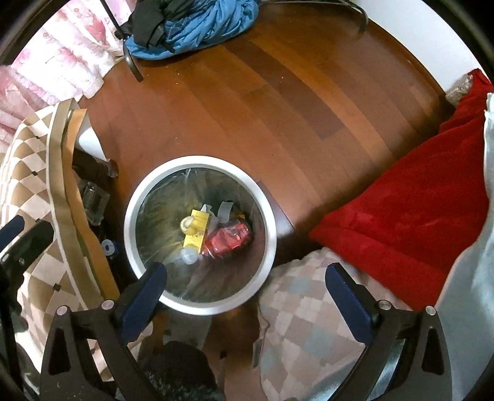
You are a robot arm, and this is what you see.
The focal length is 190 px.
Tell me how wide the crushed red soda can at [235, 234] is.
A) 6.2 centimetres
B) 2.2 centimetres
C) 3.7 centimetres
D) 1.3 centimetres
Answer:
A
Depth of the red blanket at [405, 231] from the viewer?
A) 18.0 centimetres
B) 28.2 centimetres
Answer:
A
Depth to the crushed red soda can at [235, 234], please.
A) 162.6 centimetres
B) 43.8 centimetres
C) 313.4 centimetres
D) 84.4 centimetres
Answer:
B
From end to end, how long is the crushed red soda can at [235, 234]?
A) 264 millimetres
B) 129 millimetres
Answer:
B
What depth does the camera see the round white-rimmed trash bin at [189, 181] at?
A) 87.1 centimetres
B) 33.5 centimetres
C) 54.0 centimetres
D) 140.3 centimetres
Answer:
B
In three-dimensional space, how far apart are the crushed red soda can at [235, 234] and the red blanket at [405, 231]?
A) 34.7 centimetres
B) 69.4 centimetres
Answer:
A
